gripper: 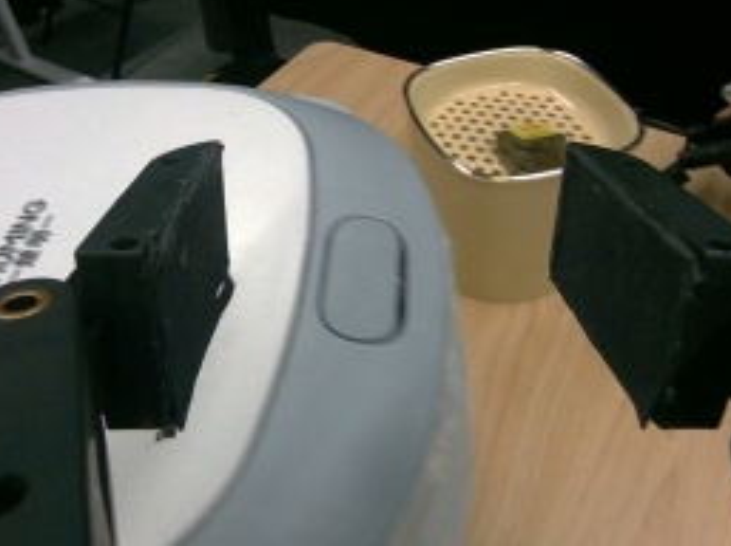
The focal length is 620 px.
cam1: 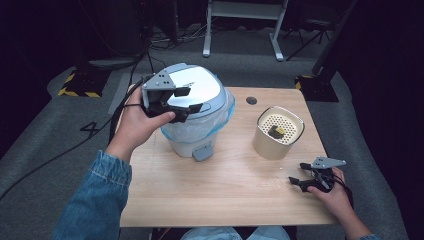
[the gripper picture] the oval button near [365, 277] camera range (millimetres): 157
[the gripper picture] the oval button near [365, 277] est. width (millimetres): 20
